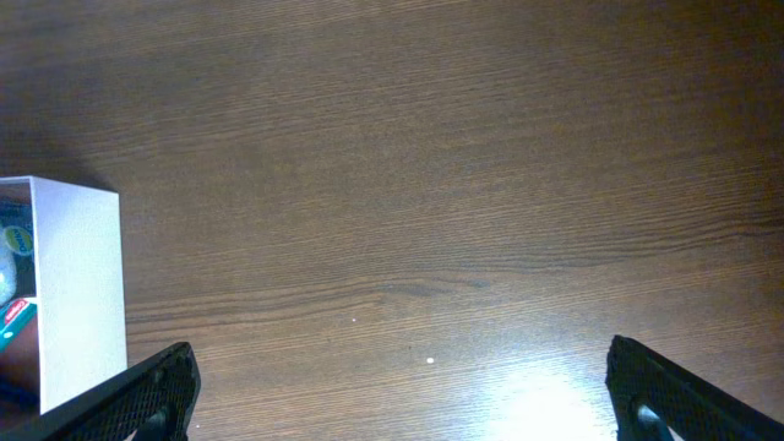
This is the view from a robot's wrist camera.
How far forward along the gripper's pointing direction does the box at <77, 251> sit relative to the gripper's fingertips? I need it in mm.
198 mm.
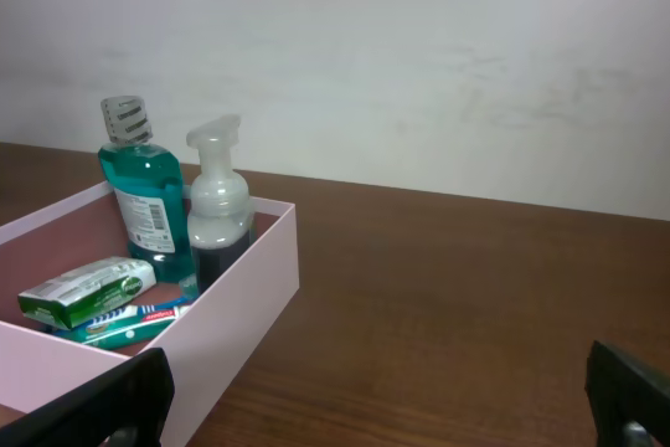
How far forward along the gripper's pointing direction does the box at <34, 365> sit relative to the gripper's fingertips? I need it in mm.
99 mm.
